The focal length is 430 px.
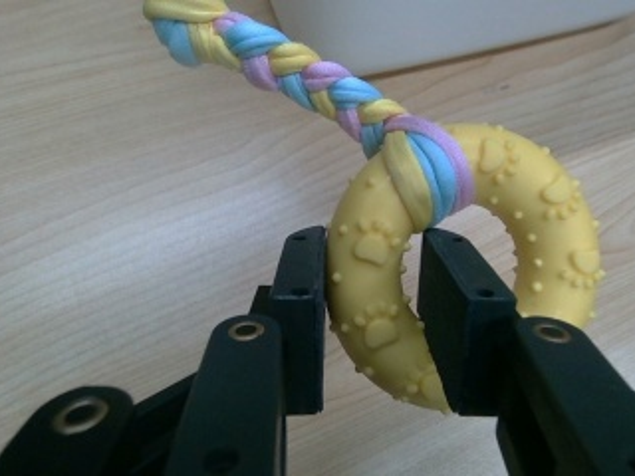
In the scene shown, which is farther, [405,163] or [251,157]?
[251,157]

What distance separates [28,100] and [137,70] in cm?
5.8

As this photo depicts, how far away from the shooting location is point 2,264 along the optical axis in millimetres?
204

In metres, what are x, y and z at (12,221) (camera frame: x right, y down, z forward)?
(-0.147, -0.008, 0.211)

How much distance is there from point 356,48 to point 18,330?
209mm

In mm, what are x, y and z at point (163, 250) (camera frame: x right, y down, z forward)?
(-74, 6, 211)

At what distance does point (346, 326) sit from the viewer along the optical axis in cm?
8.9

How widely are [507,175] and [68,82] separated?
243 millimetres

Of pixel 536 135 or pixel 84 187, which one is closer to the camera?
pixel 84 187

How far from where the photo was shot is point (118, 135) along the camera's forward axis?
230mm

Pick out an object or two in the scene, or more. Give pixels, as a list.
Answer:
- yellow rubber ring toy (378, 288)
- braided pastel rope (308, 80)

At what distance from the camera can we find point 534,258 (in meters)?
0.092

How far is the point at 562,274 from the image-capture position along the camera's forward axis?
0.292 ft

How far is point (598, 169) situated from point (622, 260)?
55mm

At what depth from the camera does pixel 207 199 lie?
0.724 ft

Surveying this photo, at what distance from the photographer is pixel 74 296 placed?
20.1cm

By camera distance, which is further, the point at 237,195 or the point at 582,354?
the point at 237,195

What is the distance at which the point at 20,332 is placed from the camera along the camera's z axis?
0.639 ft
